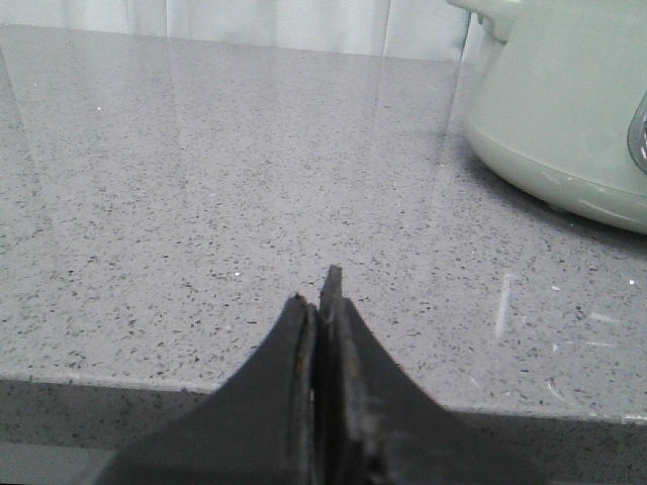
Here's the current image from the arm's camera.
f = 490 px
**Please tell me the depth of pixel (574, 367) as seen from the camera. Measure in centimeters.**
20.0cm

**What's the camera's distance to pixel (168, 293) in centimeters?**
22.6cm

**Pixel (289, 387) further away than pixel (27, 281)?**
no

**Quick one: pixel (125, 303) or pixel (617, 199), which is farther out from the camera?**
pixel (617, 199)

